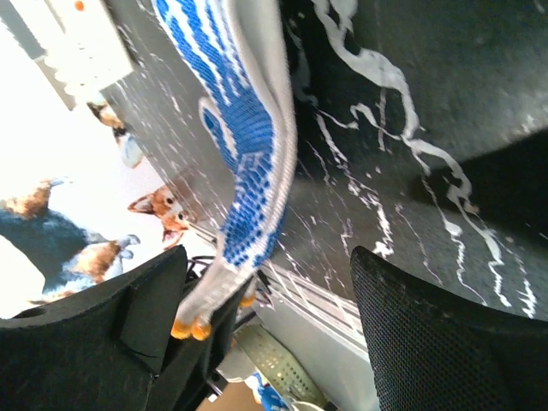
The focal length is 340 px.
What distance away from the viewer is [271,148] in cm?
14.0

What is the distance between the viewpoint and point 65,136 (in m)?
0.729

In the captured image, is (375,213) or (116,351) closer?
(116,351)

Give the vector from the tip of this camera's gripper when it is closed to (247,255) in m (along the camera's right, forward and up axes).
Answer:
(-0.010, 0.006, -0.002)

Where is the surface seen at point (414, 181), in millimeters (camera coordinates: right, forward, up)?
(57, 137, 12)

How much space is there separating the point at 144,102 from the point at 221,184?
164 millimetres

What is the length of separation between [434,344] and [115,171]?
2.708ft

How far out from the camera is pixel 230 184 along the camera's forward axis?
0.354 m

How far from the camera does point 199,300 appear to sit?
0.162 m

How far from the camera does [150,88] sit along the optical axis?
0.370 m

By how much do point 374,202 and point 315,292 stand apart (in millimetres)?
204

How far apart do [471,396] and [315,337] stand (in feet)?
1.501

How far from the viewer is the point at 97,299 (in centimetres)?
8.4

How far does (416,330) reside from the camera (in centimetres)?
8.2

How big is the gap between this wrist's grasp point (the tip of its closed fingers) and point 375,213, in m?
0.063

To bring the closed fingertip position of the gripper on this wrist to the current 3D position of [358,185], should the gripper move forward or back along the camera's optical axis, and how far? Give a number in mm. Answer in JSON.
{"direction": "forward", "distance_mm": 21}

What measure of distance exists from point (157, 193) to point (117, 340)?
2.591 ft

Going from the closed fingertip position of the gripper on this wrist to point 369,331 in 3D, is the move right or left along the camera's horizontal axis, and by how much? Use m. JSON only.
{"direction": "right", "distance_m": 0.037}

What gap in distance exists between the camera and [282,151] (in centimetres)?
13.6

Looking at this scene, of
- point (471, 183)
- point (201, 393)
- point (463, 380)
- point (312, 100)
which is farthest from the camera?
point (201, 393)

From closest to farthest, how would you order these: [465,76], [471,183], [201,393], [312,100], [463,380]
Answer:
1. [463,380]
2. [465,76]
3. [471,183]
4. [312,100]
5. [201,393]

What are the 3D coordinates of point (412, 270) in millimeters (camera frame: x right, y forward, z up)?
(74, 180, -33)

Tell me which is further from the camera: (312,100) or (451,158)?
(312,100)

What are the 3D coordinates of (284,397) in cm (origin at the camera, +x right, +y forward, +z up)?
(2.4, 79.8, -45.1)

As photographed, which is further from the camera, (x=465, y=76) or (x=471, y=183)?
(x=471, y=183)

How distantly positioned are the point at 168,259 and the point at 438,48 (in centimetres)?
11.1

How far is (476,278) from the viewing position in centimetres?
14.4
